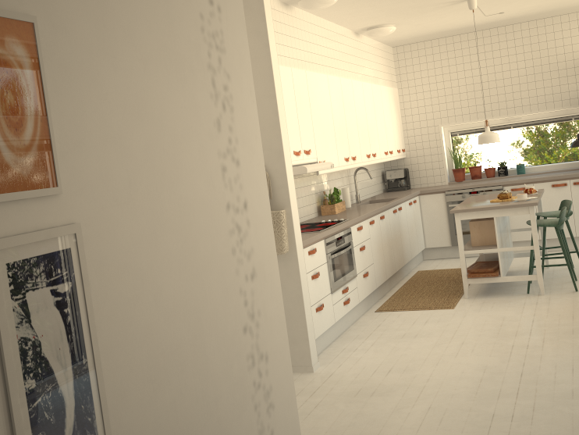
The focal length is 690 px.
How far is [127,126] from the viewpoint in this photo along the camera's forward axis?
4.31 feet

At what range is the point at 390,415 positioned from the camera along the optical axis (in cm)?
403

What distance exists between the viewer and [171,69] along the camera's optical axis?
1.48 metres

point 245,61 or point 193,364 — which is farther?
point 245,61

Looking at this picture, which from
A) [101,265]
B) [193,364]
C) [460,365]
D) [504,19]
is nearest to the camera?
[101,265]

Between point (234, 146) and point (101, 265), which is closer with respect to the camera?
point (101, 265)

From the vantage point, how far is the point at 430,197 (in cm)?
897

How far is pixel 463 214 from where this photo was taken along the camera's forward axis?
6.57 metres

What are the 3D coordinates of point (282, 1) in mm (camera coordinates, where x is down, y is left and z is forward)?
(-1854, 64, 5895)

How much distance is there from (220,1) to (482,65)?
7.95 metres

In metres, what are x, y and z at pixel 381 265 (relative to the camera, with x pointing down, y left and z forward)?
(0.49, -0.95, 7.12)

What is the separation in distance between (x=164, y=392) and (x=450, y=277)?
6.72 metres

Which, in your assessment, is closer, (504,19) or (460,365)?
(460,365)

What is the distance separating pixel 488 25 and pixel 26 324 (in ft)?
28.1

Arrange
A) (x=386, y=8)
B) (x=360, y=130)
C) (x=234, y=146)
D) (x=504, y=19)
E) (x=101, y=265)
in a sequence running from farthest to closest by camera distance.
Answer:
(x=504, y=19) → (x=360, y=130) → (x=386, y=8) → (x=234, y=146) → (x=101, y=265)

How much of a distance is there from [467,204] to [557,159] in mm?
2719

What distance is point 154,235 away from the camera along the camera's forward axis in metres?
1.36

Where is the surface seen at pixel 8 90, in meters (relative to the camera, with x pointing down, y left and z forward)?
(-0.19, 0.42, 1.03)

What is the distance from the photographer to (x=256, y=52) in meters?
4.89

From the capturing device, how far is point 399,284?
7.78 m

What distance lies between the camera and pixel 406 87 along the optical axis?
946 centimetres

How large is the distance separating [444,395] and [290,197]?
169 cm

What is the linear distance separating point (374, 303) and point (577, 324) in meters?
2.12
